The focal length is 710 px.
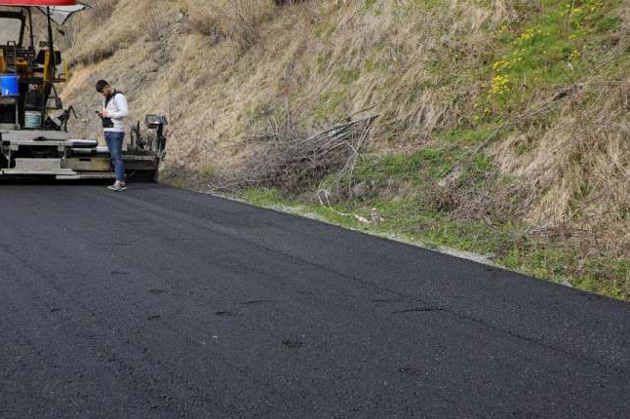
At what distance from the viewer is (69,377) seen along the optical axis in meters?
3.47

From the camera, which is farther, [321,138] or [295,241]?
[321,138]

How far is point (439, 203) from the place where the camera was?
861 cm

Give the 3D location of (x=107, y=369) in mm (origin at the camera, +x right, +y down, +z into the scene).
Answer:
(-1093, 846, 3606)

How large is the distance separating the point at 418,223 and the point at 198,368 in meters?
4.86

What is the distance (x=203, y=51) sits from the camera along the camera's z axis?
1815cm

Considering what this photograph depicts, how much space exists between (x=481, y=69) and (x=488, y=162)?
241 cm

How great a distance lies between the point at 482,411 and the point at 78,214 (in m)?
5.87

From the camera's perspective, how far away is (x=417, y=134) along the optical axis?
34.9ft

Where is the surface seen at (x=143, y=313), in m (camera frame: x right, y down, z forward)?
(-1.12, 0.68, 4.52)

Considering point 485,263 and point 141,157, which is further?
point 141,157

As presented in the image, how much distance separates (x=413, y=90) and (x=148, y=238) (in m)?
5.88

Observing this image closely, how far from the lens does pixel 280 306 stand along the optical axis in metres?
4.90

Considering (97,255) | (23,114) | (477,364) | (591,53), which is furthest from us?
(23,114)

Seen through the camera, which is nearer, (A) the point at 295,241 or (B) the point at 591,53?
(A) the point at 295,241

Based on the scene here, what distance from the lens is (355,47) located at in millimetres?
13291

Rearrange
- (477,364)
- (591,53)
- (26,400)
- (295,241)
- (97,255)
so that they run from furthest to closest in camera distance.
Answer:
(591,53), (295,241), (97,255), (477,364), (26,400)

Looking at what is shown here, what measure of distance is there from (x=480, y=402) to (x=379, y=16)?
35.5 feet

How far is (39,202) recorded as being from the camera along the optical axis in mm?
8824

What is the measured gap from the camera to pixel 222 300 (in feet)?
16.2

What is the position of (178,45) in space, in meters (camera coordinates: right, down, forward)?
(-3.83, -4.58, 19.80)

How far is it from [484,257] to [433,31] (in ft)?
20.7

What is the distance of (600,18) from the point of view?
33.5 feet
